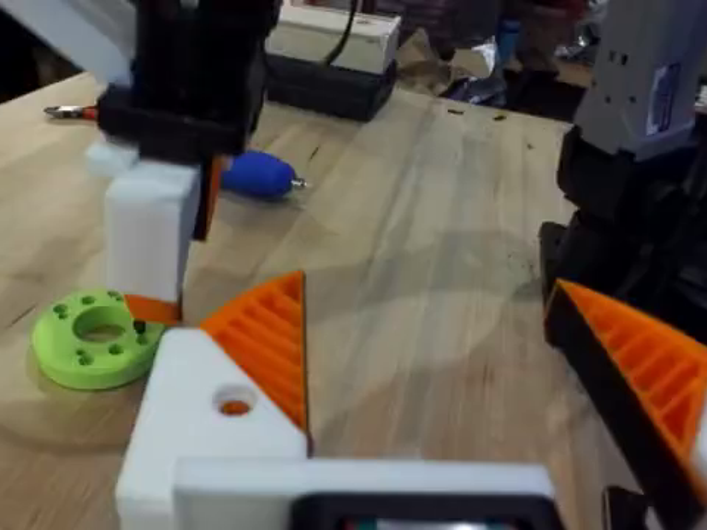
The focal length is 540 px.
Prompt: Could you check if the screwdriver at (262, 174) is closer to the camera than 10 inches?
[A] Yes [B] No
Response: [B]

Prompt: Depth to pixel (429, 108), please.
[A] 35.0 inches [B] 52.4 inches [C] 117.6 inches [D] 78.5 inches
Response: [A]

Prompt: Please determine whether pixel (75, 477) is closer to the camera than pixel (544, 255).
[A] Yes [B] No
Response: [A]

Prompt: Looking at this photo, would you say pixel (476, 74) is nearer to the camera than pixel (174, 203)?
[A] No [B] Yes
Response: [A]

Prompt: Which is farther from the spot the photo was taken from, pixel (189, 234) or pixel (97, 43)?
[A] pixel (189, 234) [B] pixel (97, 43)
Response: [A]

